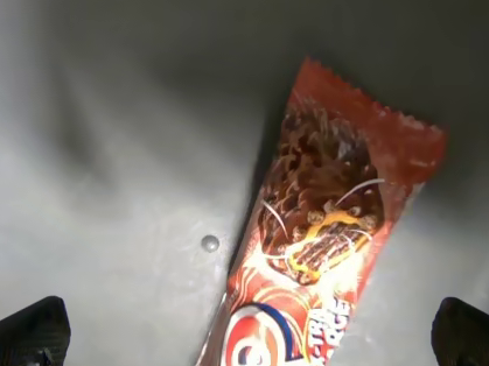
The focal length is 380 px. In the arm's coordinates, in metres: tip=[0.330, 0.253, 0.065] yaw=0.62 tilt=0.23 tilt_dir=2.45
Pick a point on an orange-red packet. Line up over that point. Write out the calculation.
Orange-red packet: at (360, 153)
Spot straight below the gripper: (250, 265)
Gap right in the picture: about 0.033 m
Gap up in the picture: about 0.038 m
Picture right, in the arm's axes = (cos(yaw), sin(yaw)) = (cos(0.62), sin(0.62)) = (0.814, 0.581)
Picture up, in the arm's axes = (-sin(yaw), cos(yaw)) = (-0.581, 0.814)
Move = gap right * picture right + gap up * picture up = 0.033 * (0.814, 0.581) + 0.038 * (-0.581, 0.814) = (0.005, 0.050) m
Goal = tip + move = (0.330, 0.253) + (0.005, 0.050) = (0.335, 0.303) m
Distance to move = sqrt(0.005^2 + 0.050^2) = 0.050 m
Lined up already (within 0.02 m)? 0.050 >= 0.02, so no
